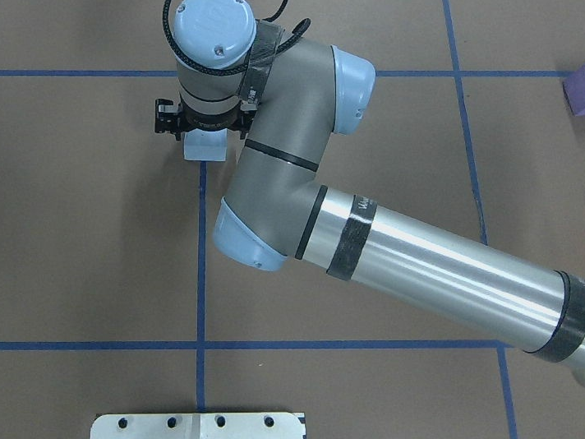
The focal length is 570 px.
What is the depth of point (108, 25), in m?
0.93
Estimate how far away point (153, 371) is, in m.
0.74
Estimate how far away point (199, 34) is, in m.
0.51
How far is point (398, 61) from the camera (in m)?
0.91
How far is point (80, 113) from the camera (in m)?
0.87
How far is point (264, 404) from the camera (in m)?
0.73
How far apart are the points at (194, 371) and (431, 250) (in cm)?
38.3
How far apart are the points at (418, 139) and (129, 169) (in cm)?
43.5
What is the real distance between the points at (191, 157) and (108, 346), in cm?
28.1
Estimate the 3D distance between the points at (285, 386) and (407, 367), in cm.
16.2
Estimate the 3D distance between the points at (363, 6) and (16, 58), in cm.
56.4
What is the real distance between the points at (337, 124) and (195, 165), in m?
0.34
